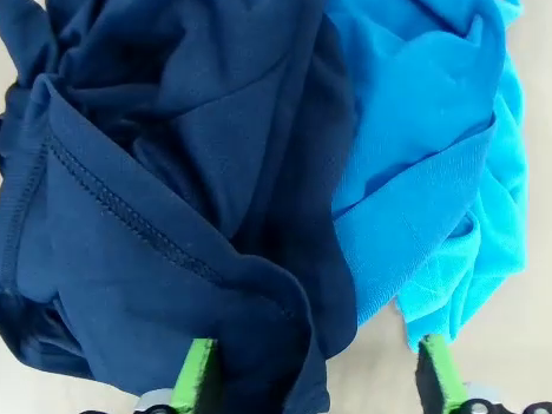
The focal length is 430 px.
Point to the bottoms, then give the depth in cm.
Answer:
(163, 165), 13.6 cm

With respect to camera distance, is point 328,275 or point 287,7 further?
point 328,275

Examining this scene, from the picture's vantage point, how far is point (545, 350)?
283 mm

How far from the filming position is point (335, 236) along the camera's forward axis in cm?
16.0

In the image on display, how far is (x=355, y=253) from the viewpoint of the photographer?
176mm

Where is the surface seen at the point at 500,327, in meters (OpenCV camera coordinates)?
(0.168, 0.091, 0.283)

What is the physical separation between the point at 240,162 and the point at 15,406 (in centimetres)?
33.5

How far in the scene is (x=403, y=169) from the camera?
7.15 inches

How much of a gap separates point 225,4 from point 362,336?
9.25 inches

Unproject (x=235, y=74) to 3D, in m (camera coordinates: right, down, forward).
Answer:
(-0.014, -0.043, 0.137)

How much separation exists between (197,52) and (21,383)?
325mm

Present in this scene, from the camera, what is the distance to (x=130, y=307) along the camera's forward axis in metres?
0.142

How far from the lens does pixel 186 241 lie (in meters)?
0.131

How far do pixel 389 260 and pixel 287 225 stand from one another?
51 millimetres

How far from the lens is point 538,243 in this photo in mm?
276

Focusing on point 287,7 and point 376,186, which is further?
point 376,186

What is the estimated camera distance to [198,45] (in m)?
0.137

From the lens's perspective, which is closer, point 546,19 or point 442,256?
point 442,256
